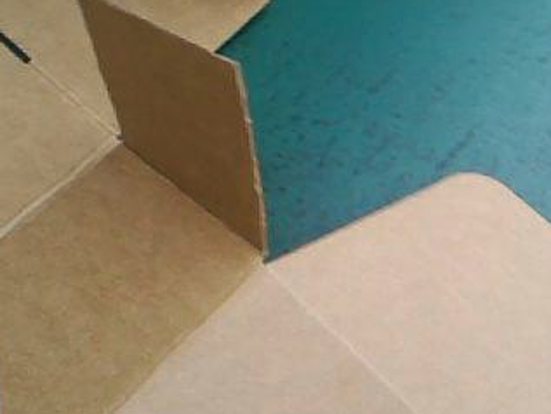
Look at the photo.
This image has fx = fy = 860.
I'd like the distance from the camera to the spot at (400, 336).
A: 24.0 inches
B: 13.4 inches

B

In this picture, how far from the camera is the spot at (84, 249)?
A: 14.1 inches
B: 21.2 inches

A

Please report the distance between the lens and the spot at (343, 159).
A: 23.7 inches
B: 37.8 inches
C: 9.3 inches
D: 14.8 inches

D

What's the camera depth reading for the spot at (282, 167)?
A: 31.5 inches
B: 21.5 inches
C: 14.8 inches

C

